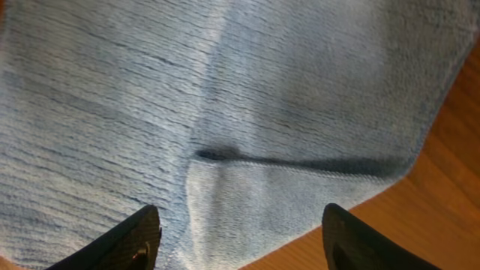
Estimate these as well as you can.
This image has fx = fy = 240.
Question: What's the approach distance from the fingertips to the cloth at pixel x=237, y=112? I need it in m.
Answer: 0.09m forward.

